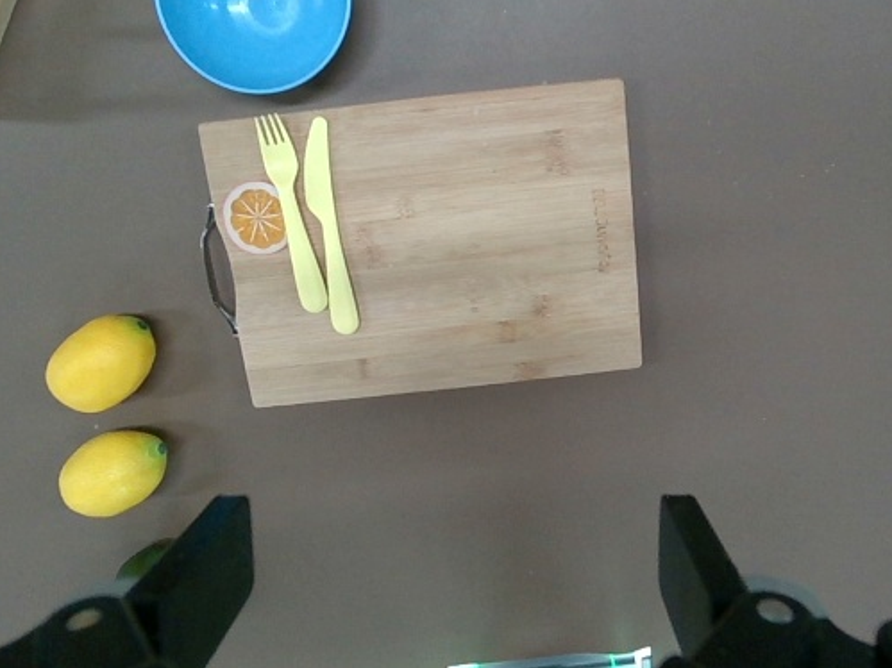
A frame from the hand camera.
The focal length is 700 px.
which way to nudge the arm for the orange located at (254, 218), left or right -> left
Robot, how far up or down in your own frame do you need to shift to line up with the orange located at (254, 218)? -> up by 5.2 centimeters
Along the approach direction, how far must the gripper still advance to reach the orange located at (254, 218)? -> roughly 38.1 centimeters
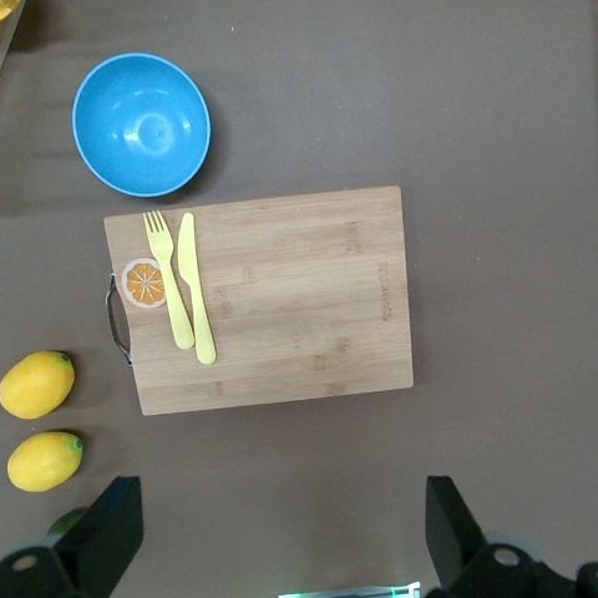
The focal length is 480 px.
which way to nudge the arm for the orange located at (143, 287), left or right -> left
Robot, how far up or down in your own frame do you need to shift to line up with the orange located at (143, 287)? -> up by 4.8 centimeters
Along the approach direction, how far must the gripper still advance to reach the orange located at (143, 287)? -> roughly 38.2 centimeters
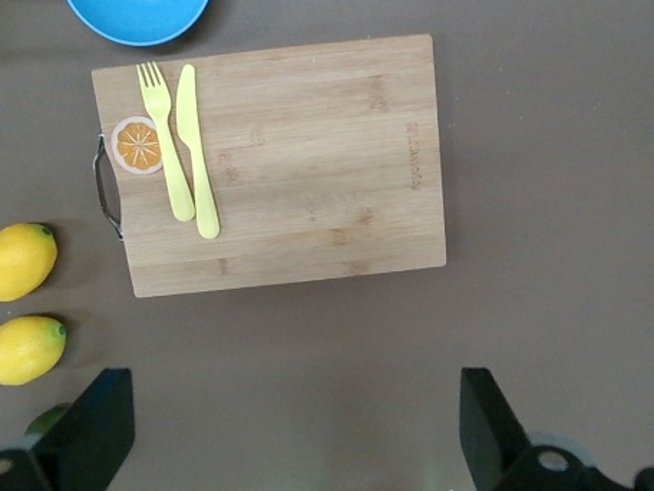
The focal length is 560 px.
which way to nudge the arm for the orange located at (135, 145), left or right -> left
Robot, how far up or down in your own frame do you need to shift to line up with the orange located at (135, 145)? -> up by 5.2 centimeters
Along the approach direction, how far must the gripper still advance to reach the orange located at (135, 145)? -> roughly 38.2 centimeters
